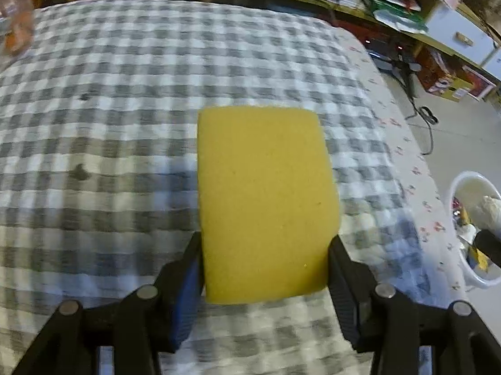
Prompt: The yellow sponge width, in millimeters?
Response: approx. 58 mm

Prompt: If you measured straight from the yellow sponge at (269,203) to the cloth at (59,170) with a ruler, what would you get, in millimeters?
Response: approx. 189 mm

Prompt: Do you think the yellow sponge or the cloth at (59,170) is closer to the camera?
Response: the yellow sponge

